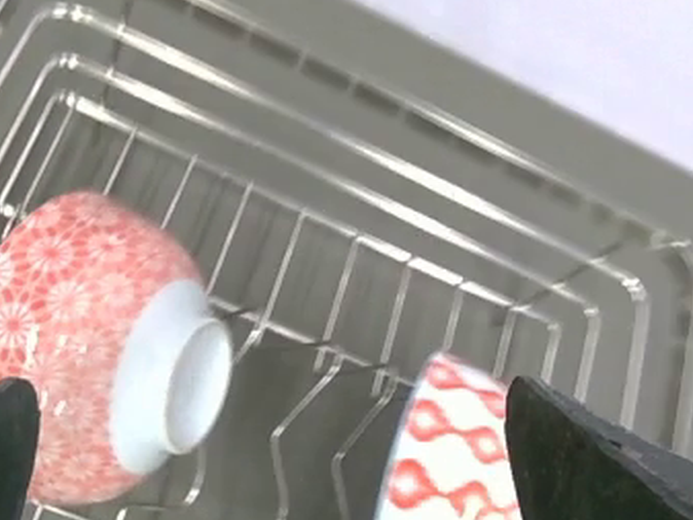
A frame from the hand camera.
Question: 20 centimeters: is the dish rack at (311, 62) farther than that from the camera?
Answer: Yes

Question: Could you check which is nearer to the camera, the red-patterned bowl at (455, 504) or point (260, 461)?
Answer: The red-patterned bowl at (455, 504)

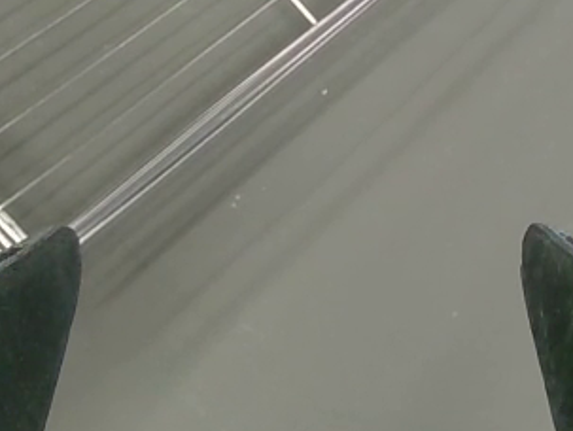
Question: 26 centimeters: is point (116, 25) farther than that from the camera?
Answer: Yes

